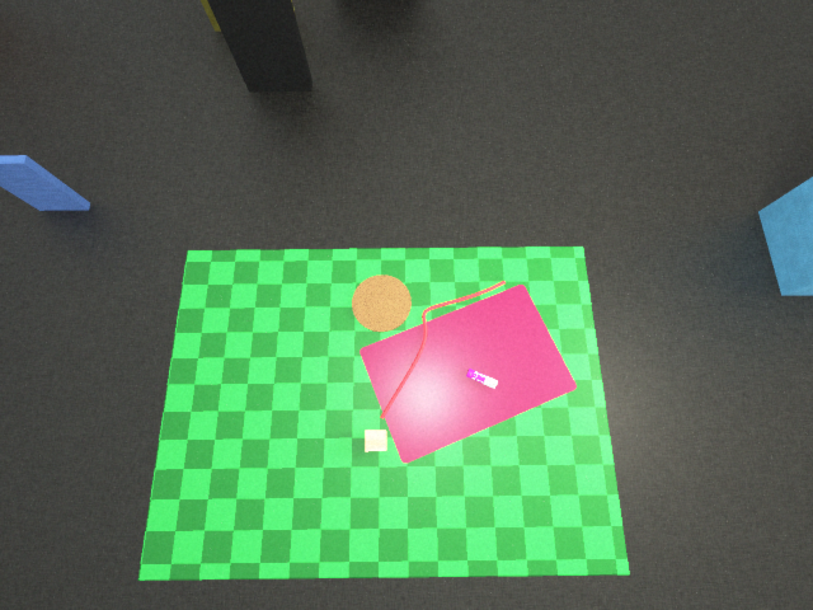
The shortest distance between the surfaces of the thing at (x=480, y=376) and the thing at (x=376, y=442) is 15.7 cm.
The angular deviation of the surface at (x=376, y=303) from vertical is 90 degrees.
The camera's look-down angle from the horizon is 73 degrees.
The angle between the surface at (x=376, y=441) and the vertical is 90 degrees.
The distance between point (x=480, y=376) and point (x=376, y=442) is 19.7 cm.
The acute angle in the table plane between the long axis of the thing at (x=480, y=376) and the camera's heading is 65 degrees.
